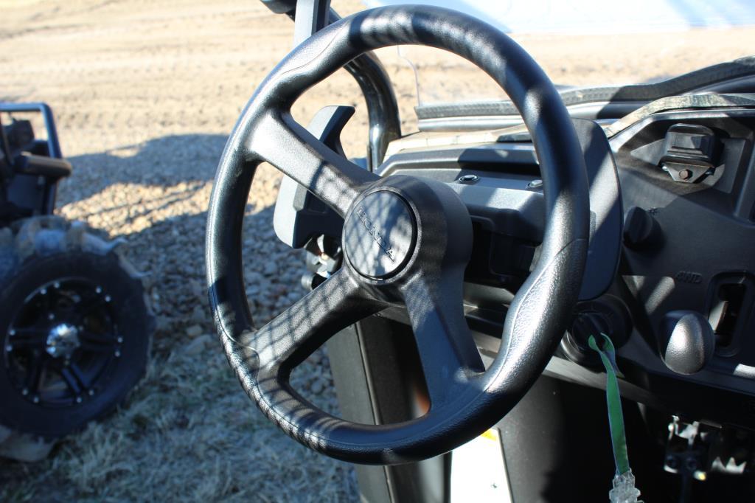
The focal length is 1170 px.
> the depth at the black knob at (686, 341) (metres)?
0.926 m.
> Need depth of the green lanyard at (616, 425) from the camera. Report lengths in metres.
0.903 m.
> How far from the camera would you say the steering wheel at (395, 247) is (metres)?
0.942 m.
> Estimate the camera's range to the steering wheel center hub at (379, 234). Report lengths in metres.
0.949 m.
> Let me know whether the steering wheel spoke at (310, 322) is farther from the camera than 0.8 m.
Yes.
> From where this photo was taken, how far away is the surface at (527, 332) (metres)?
0.862 m.
> What is the depth value of the surface at (685, 125) (metres)?
0.981 m.
